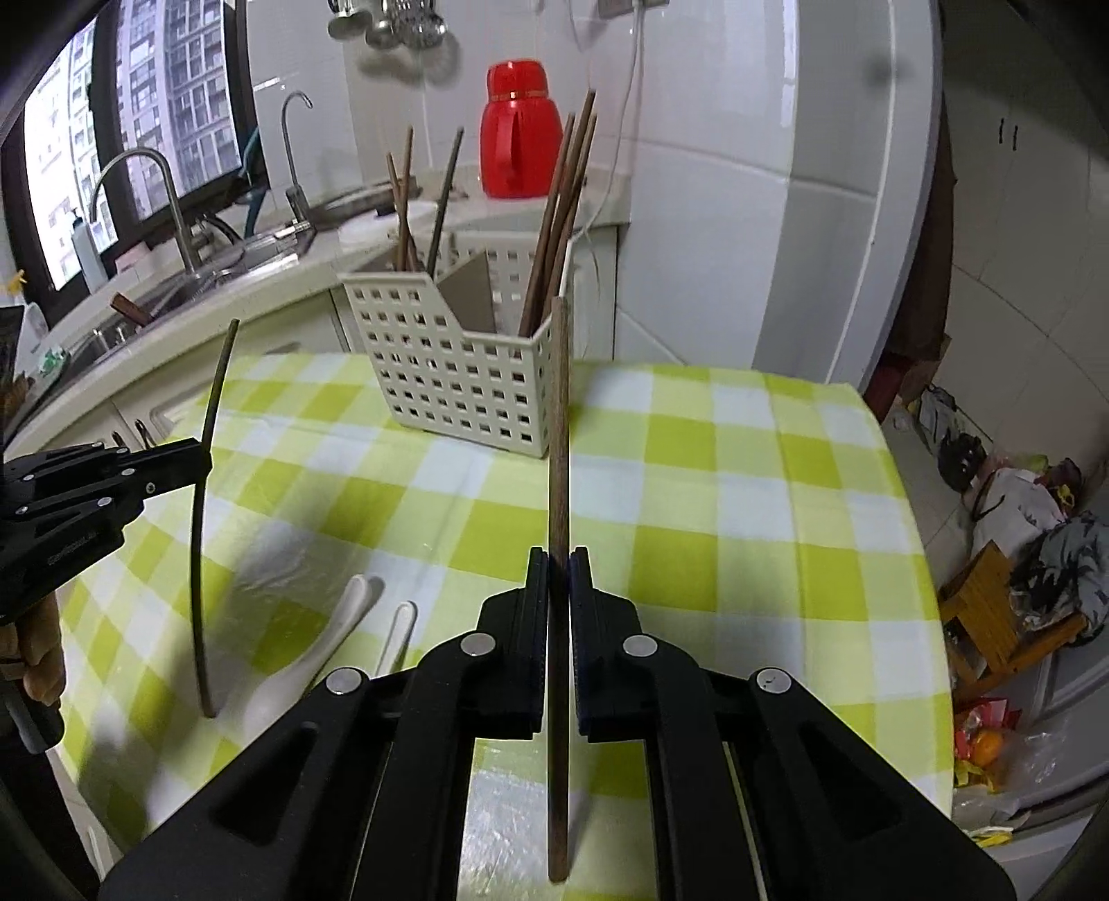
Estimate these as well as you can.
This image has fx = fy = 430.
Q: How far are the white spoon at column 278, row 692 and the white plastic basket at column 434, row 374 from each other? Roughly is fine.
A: 24 centimeters
